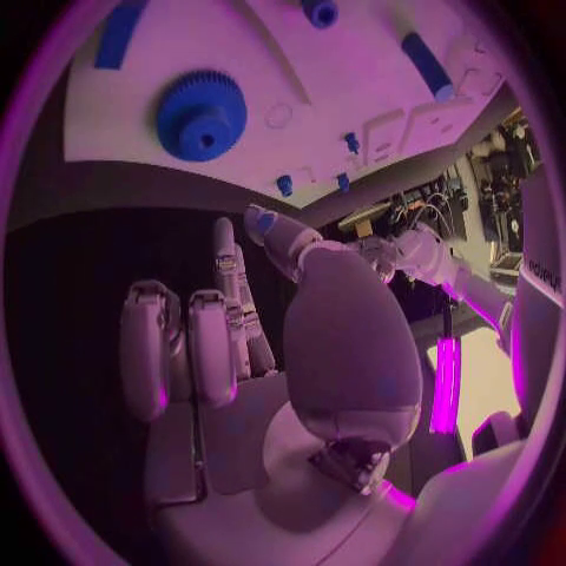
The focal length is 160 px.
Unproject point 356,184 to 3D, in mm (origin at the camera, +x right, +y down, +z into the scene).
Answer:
(179, -182, 315)

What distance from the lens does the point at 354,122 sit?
12.9 centimetres

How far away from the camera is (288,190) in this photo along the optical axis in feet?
0.691

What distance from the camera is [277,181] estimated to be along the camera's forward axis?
0.685 feet

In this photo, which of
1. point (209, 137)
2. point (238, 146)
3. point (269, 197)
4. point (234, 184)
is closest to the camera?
point (209, 137)

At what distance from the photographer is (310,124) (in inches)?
4.88

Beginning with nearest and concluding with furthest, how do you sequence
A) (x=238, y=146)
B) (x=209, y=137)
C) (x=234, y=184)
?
(x=209, y=137) → (x=238, y=146) → (x=234, y=184)

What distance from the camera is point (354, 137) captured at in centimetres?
14.7

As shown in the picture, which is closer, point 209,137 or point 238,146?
point 209,137

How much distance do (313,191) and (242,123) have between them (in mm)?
233

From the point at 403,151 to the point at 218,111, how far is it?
29.8 centimetres

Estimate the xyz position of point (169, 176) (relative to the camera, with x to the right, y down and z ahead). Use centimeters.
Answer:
(-10.6, -8.3, 11.9)

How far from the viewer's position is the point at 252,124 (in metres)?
0.107

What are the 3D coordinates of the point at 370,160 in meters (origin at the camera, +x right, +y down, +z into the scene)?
(0.151, -0.161, 0.206)

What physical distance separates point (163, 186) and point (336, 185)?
306 millimetres

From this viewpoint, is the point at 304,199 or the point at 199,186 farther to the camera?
the point at 304,199

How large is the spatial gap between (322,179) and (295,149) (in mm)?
115

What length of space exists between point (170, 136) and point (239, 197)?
16.0 centimetres

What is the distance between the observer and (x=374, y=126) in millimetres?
129

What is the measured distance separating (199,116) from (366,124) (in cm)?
17.4

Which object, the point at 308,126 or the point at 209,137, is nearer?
the point at 209,137

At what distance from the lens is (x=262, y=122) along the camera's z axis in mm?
108

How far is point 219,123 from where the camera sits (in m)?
0.073
